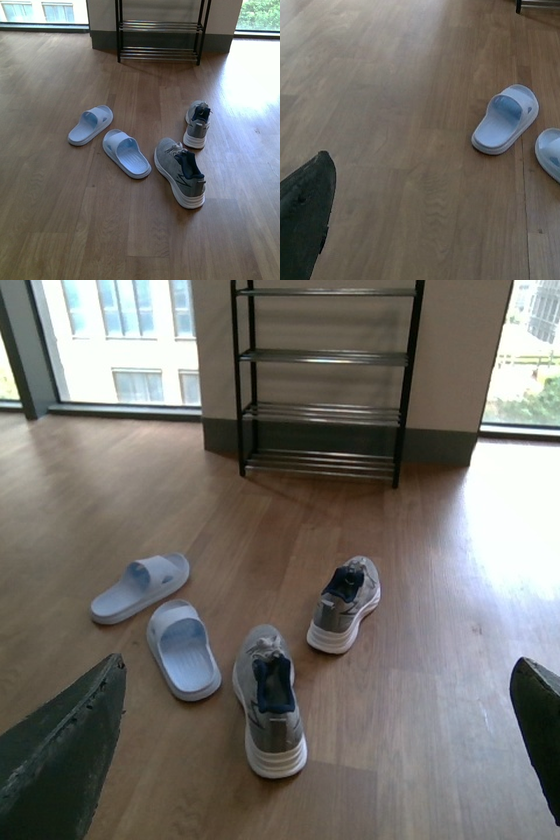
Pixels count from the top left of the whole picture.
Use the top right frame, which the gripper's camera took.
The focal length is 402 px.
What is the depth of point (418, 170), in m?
0.768
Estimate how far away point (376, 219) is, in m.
0.673
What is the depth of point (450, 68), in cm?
108.9
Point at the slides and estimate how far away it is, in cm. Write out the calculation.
Position in the image: (505, 118)
Opposite edges: (488, 104), (520, 135)
Apparent size = √((520 - 488)² + (135 - 104)²) = 45 px
Physical size ≈ 9.9 cm
Depth = focal length × physical size / apparent size = 402 × 9.9 / 45 = 88.4 cm
